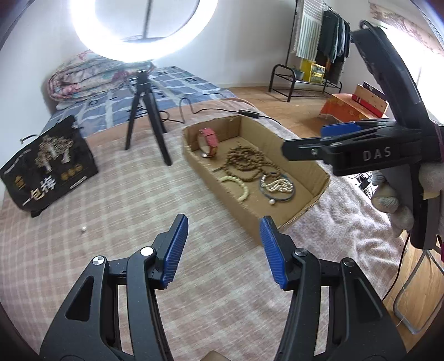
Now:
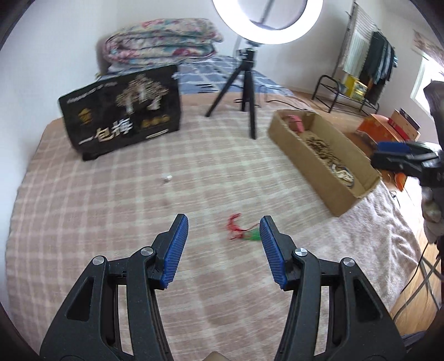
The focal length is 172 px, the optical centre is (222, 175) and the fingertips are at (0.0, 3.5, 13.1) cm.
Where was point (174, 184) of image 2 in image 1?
[89, 233]
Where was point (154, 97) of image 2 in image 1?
[63, 151]
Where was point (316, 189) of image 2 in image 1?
[233, 215]
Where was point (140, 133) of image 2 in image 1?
[63, 185]
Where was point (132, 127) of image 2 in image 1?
[56, 183]
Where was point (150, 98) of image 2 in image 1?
[60, 153]
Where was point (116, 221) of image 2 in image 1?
[54, 271]
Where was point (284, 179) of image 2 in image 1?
[193, 210]
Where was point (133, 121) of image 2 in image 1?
[54, 177]
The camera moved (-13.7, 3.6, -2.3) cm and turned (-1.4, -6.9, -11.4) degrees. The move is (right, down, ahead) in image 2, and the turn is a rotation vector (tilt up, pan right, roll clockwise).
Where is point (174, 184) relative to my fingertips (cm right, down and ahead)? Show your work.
Same point in image 1: (89, 233)
Lens distortion: too large to triangulate
Depth by eye ≈ 26.2 cm
Right of the camera ≈ -7.5 cm
Down from the camera ≈ 1.4 cm
Offset = (right, down, depth) - fingertips = (-7.5, 1.4, 26.2) - (0.0, 3.5, 13.1) = (-7.5, -2.1, 13.1) cm
Between the fingers? no
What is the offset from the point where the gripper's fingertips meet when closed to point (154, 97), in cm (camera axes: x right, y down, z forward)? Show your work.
Same point in image 1: (63, 151)
Lens distortion: too large to triangulate
Depth by eye ≈ 27.7 cm
Right of the camera ≈ -12.7 cm
Down from the camera ≈ -14.4 cm
Offset = (right, down, depth) - fingertips = (-12.7, -14.4, 27.7) - (0.0, 3.5, 13.1) = (-12.7, -17.9, 14.6) cm
Between the fingers? no
